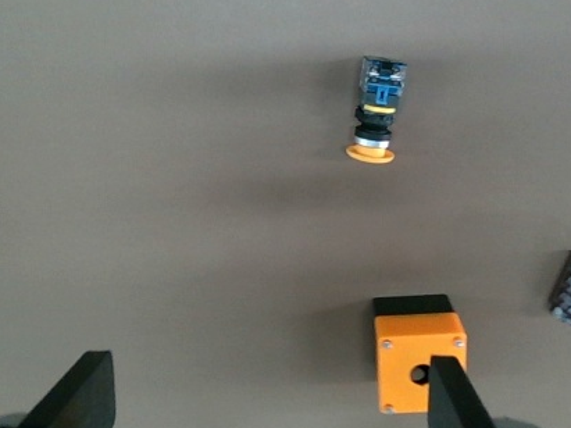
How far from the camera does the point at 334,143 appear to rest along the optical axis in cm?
44.9

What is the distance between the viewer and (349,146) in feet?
1.448

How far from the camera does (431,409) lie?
0.144 metres

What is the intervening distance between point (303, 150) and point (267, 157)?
31 mm

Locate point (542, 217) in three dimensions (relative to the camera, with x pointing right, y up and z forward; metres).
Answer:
(0.227, -0.003, 0.464)

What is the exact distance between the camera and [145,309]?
52.3cm

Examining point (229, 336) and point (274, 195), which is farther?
point (229, 336)

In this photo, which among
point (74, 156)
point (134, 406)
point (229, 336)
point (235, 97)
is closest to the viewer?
point (235, 97)

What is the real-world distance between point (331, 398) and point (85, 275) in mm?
267

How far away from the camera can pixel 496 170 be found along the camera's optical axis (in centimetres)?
45.0

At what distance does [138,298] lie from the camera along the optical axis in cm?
51.9

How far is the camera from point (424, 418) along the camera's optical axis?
55.6 centimetres

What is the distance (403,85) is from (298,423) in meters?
0.356

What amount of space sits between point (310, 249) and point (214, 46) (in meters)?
0.195

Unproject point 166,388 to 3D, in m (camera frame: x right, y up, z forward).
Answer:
(-0.119, -0.174, 0.558)

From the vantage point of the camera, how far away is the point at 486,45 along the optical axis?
1.346 feet

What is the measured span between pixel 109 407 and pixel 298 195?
0.327 meters

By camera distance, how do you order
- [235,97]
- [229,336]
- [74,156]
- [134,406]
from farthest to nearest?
[134,406] > [229,336] > [74,156] > [235,97]

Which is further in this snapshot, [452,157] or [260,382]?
[260,382]

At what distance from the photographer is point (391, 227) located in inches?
18.74

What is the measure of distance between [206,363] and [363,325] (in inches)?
6.25

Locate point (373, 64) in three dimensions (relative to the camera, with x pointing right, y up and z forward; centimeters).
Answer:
(6.6, 11.3, 39.8)

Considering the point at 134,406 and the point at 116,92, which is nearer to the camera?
the point at 116,92
